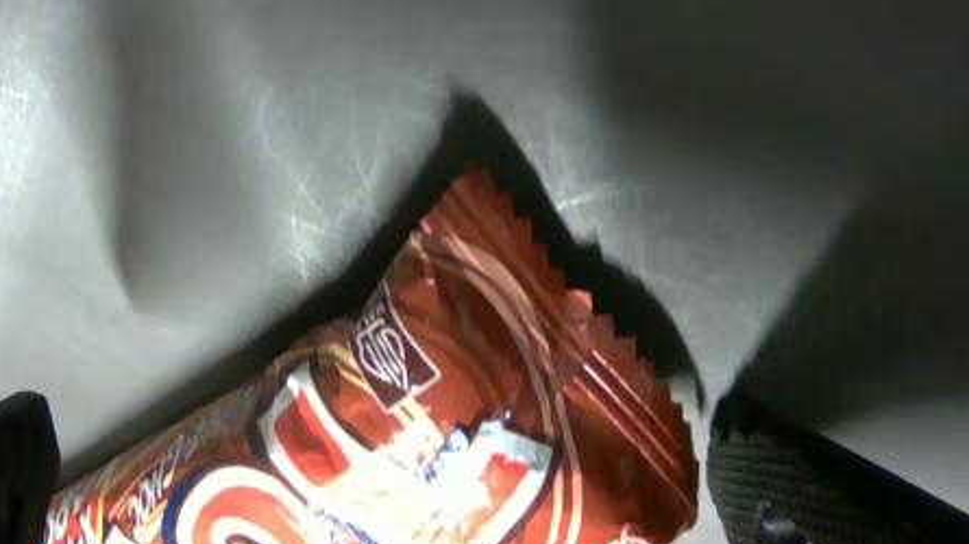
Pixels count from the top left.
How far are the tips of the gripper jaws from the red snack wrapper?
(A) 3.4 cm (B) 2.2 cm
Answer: (B)
